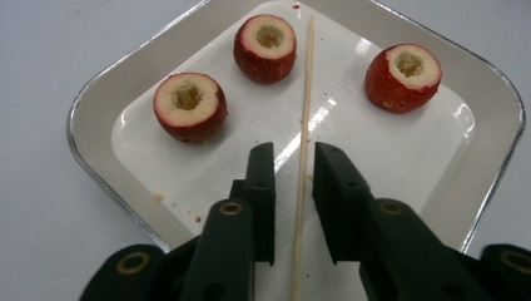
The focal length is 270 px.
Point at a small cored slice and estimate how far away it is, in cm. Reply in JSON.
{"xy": [188, 100], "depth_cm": 11.7}
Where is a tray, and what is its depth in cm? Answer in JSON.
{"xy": [430, 153], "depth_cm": 12.3}
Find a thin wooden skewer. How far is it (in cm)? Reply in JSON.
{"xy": [301, 192], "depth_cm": 11.3}
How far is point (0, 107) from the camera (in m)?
0.13
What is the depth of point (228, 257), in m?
0.05
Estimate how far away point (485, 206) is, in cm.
9.8
